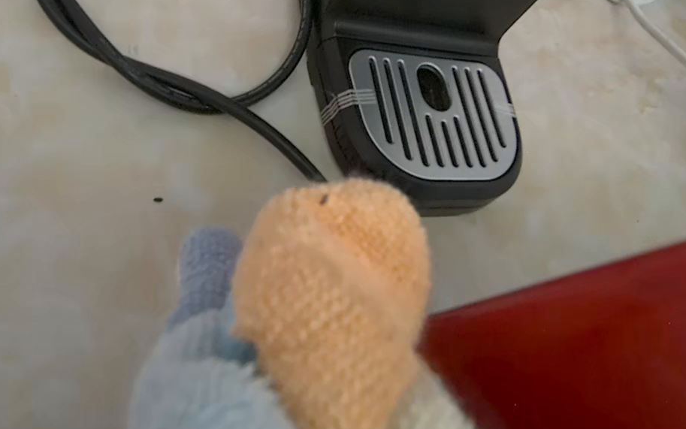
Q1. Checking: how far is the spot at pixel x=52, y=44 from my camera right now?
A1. 208 millimetres

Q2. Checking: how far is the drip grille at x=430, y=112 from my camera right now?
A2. 261 millimetres

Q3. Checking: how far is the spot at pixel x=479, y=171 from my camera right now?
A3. 262 millimetres

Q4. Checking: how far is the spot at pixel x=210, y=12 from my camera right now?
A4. 249 millimetres

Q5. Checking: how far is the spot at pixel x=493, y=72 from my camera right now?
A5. 292 millimetres

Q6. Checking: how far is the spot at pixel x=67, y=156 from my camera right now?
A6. 199 millimetres

